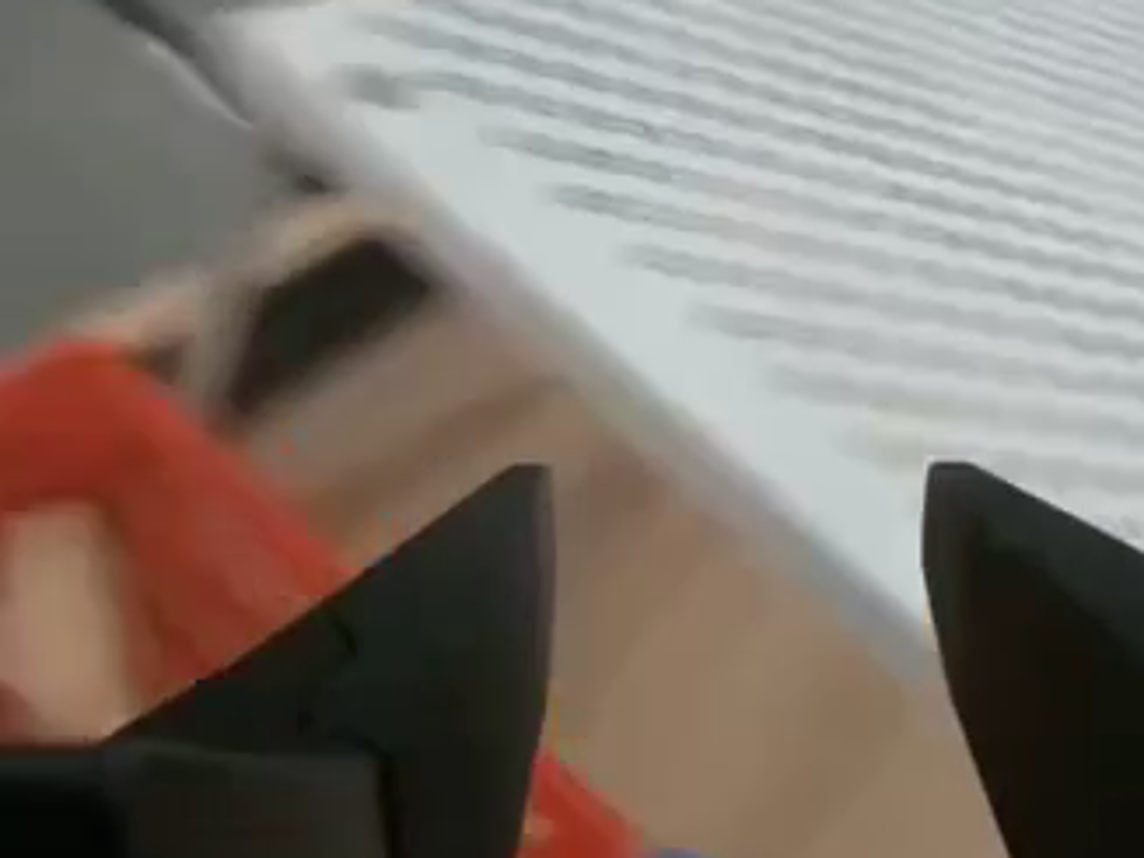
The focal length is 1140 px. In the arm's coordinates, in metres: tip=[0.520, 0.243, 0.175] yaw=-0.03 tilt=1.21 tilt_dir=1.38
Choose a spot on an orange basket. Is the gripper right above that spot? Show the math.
Orange basket: at (64, 429)
Spot straight below the gripper: (603, 706)
Error right in the picture ≈ -0.087 m
Error up in the picture ≈ 0.084 m
Picture right, in the arm's axes = (cos(yaw), sin(yaw)) = (cos(-0.03), sin(-0.03)) = (1.000, -0.030)
Picture up, in the arm's axes = (-sin(yaw), cos(yaw)) = (0.030, 1.000)
Move = error right * picture right + error up * picture up = -0.087 * (1.000, -0.030) + 0.084 * (0.030, 1.000) = (-0.084, 0.087) m
New position = tip + move = (0.520, 0.243) + (-0.084, 0.087) = (0.436, 0.330) m
Distance to move = sqrt((-0.084)^2 + 0.087^2) = 0.121 m
Lined up (within 0.02 m)? 0.121 >= 0.02, so no
